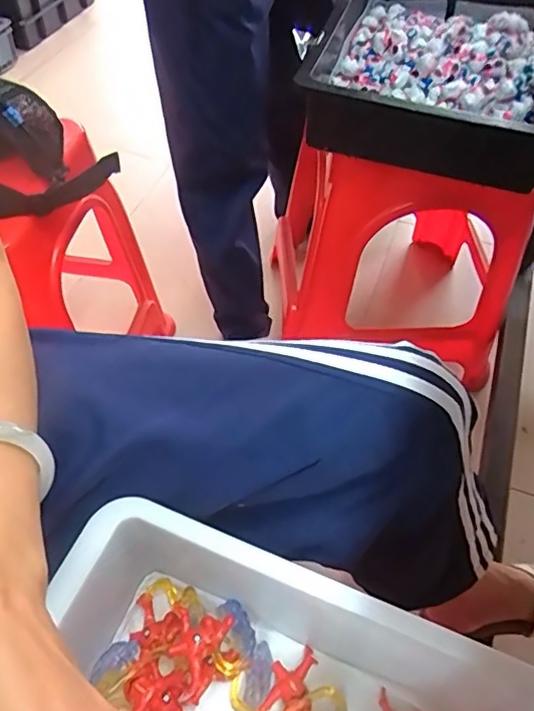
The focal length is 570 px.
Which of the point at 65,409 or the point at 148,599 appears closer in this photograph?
the point at 65,409

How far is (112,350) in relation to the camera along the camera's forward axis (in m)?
0.377

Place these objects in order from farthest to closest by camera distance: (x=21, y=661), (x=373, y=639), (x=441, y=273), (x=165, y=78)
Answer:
(x=441, y=273) > (x=165, y=78) > (x=373, y=639) > (x=21, y=661)

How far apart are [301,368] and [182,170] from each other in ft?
1.976

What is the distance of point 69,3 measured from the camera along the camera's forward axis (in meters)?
2.287

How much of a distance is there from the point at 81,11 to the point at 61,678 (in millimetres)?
2759

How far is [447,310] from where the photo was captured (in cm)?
145.0

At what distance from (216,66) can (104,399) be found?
1.870 ft

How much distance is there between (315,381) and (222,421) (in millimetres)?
63

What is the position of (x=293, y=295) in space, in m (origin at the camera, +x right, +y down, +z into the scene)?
(0.048, -0.110, 1.039)

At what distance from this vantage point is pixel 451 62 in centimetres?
76.9

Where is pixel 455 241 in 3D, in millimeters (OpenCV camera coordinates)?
(432, -263, 1308)

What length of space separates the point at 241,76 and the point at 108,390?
557 millimetres

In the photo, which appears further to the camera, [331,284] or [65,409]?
[331,284]

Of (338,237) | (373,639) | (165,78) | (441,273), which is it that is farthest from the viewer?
(441,273)

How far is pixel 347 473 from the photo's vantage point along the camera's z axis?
35.1 cm

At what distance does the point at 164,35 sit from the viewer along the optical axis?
750 millimetres

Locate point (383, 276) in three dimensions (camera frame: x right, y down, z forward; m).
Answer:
(0.318, -0.216, 1.548)

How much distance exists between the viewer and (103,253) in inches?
41.74

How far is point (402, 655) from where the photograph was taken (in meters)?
0.324

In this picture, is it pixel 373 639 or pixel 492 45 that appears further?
pixel 492 45

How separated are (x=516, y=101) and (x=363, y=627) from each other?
72.0 centimetres

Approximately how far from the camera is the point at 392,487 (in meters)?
0.382
